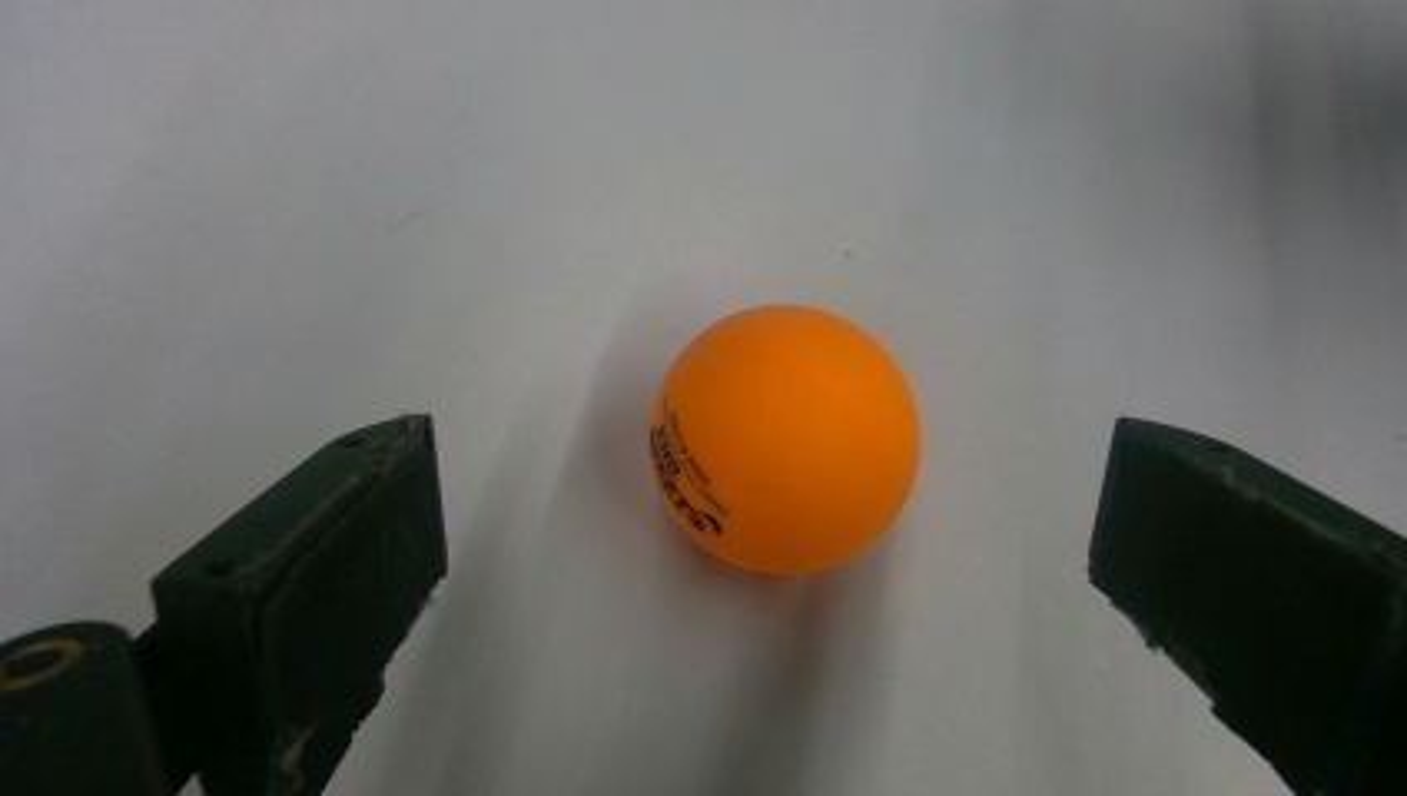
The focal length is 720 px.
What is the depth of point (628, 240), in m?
0.148
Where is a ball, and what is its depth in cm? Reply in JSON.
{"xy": [788, 439], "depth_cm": 9.6}
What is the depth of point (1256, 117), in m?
0.198
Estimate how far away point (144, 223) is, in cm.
13.1
